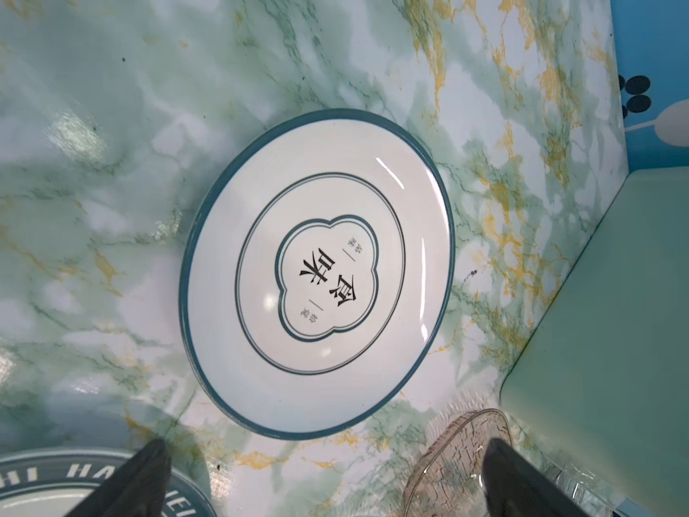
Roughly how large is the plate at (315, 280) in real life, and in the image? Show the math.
Physical size ≈ 17.5 cm
Edge pixels: (276, 436), (356, 110)
Apparent size = √((356 - 276)² + (436 - 110)²) = 336 px
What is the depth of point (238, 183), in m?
0.15
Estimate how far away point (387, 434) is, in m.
0.27
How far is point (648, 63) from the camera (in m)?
0.34
